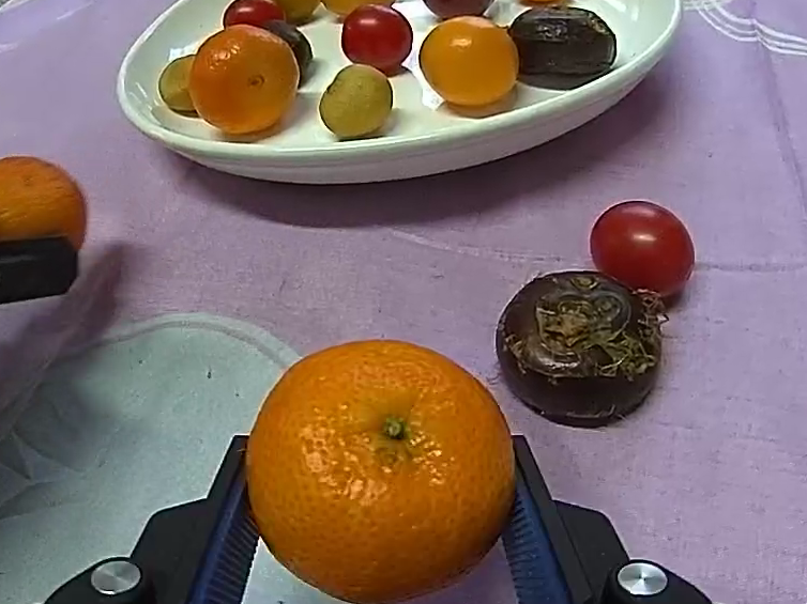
(1) If the yellow-orange tomato at pixel (470, 58) and the red cherry tomato at pixel (642, 246) are sorted by x with reverse=True, which ends up last, the yellow-orange tomato at pixel (470, 58) or the red cherry tomato at pixel (642, 246)?
Options: the yellow-orange tomato | the red cherry tomato
Solution: the yellow-orange tomato
(2) Hit the red cherry tomato at pixel (642, 246) sideways toward the farthest side edge of the frame. Which way is that, right or left?
Options: right | left
Solution: left
